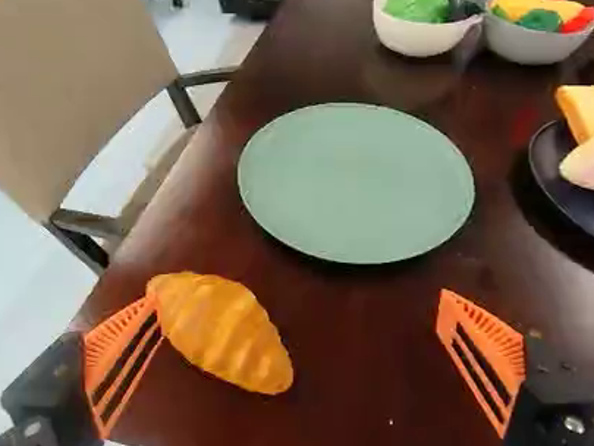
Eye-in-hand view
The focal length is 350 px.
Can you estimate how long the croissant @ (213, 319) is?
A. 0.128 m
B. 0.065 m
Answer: A.
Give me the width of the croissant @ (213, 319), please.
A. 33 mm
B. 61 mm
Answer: B.
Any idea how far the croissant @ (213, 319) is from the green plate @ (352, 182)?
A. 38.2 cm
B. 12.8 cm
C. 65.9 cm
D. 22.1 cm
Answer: D.
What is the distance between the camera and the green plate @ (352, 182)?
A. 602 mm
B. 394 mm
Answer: B.
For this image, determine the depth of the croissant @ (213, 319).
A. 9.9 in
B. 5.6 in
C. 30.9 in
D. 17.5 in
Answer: A.
